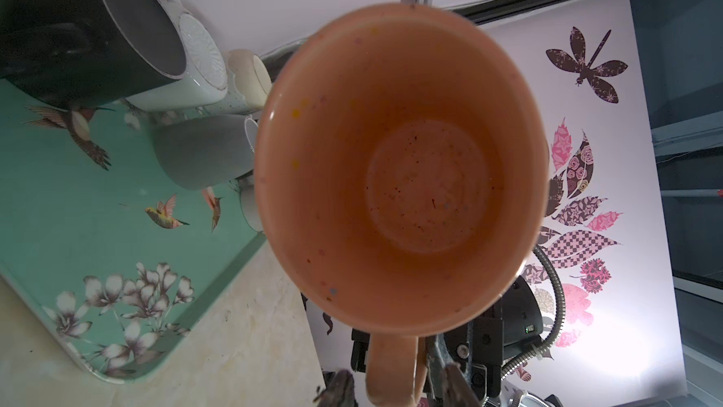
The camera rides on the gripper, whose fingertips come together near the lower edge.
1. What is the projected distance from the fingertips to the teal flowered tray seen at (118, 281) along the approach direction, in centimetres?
Roughly 14.3 centimetres ahead of the tips.
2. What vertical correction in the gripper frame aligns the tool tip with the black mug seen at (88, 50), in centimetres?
You'd move 10.6 centimetres up.
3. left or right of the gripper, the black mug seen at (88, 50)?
Left, that's it.
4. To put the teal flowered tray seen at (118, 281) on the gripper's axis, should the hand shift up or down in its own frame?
Move down.
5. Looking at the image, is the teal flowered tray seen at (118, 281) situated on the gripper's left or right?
Left, I think.
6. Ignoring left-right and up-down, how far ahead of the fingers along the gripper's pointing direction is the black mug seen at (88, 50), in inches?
Looks like 6.6 inches.
